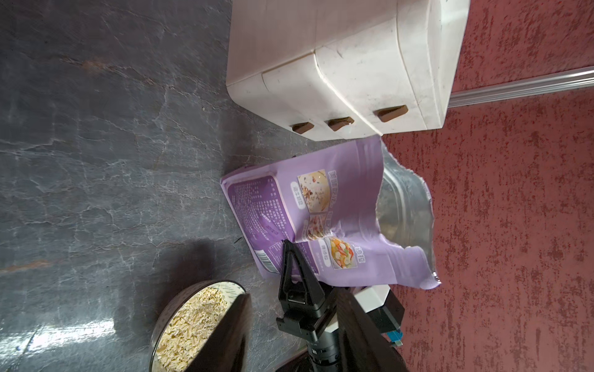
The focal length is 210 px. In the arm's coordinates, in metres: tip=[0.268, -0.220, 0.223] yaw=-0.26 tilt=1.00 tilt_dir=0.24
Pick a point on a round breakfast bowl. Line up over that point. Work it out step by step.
Round breakfast bowl: pixel (230, 287)
Going straight down, the gripper lands at: (133, 230)
Offset right in the picture ≈ 0.080 m
Offset up in the picture ≈ -0.076 m
Picture right, in the arm's axes = (cos(yaw), sin(yaw)) = (cos(-0.26), sin(-0.26)) = (0.966, -0.257)
Picture up, in the arm's axes = (-sin(yaw), cos(yaw)) = (0.257, 0.966)
Move = offset right * picture right + offset up * picture up = 0.080 * (0.966, -0.257) + (-0.076) * (0.257, 0.966) = (0.058, -0.094) m
New position = tip + move = (0.268, -0.220) + (0.058, -0.094) = (0.326, -0.314) m
Length of the move = sqrt(0.058^2 + (-0.094)^2) = 0.110 m
Lined up already (within 0.02 m)? 0.110 >= 0.02, so no
